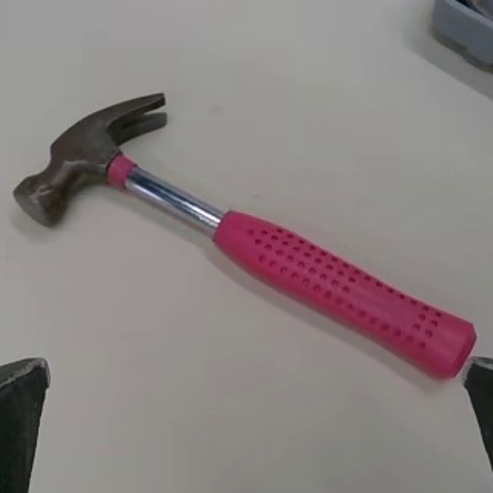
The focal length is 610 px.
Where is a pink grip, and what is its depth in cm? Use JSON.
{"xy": [416, 332], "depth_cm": 21.2}
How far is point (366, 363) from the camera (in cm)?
21.8
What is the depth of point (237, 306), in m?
0.227
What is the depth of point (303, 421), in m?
0.209
